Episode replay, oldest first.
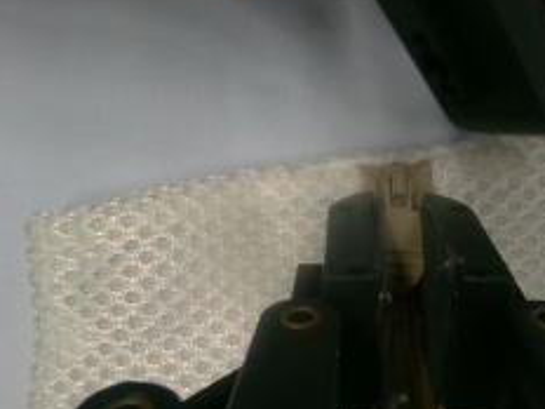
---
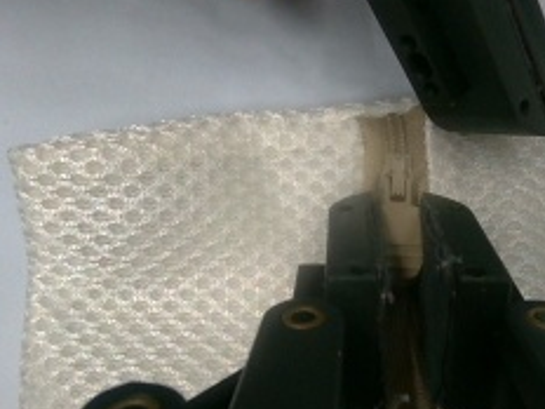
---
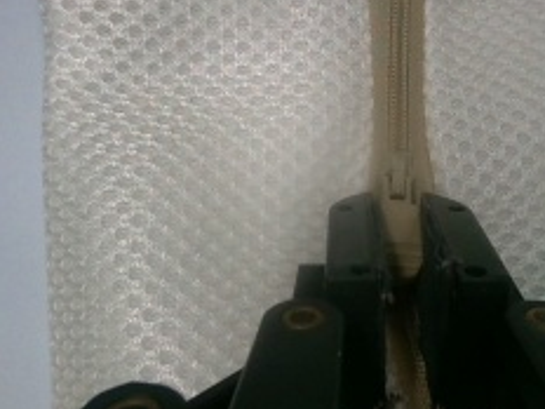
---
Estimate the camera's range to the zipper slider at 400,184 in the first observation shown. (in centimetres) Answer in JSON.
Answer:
{"answer_cm": 9.7}
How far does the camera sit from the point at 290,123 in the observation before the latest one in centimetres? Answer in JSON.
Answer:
{"answer_cm": 12.0}
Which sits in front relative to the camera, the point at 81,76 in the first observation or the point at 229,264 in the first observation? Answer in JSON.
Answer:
{"answer": "point at 229,264 in the first observation"}
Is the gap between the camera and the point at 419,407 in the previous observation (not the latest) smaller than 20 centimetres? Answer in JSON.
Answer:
{"answer": true}
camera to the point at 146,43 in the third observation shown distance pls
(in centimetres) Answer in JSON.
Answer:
{"answer_cm": 12.1}
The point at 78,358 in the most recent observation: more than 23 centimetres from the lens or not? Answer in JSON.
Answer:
{"answer": false}
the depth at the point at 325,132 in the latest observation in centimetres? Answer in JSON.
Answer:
{"answer_cm": 10.8}
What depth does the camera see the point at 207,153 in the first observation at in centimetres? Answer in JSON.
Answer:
{"answer_cm": 12.6}
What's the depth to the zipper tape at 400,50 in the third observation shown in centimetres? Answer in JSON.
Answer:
{"answer_cm": 10.5}
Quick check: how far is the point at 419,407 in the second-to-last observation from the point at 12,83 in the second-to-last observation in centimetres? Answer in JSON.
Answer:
{"answer_cm": 12.4}
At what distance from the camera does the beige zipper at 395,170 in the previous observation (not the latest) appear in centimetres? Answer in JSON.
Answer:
{"answer_cm": 10.5}
